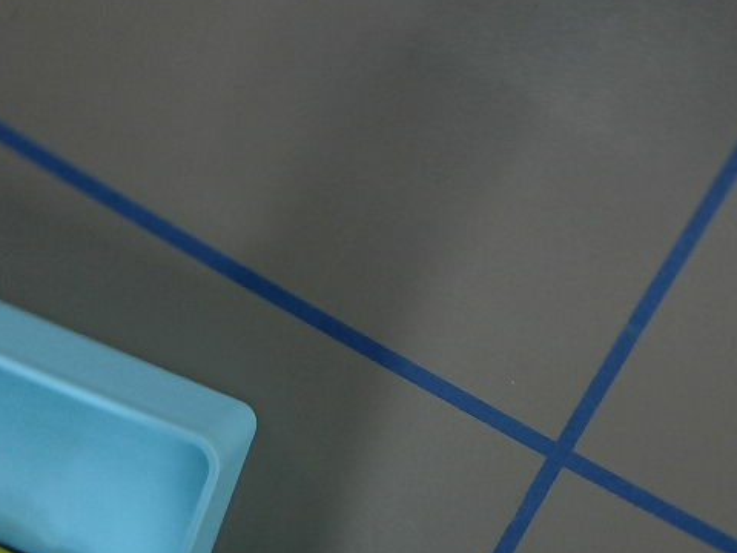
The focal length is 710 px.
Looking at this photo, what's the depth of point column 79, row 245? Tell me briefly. About 15.9 inches from the camera.
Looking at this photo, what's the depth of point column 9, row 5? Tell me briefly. About 15.9 inches from the camera.
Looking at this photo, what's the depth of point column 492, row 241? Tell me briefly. About 15.1 inches from the camera.
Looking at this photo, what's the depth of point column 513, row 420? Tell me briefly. About 15.2 inches from the camera.
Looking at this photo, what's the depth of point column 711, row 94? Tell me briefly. About 14.5 inches from the camera.
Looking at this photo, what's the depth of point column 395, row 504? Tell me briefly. About 15.5 inches from the camera.
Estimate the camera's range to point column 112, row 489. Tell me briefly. Roughly 15.8 inches from the viewpoint.
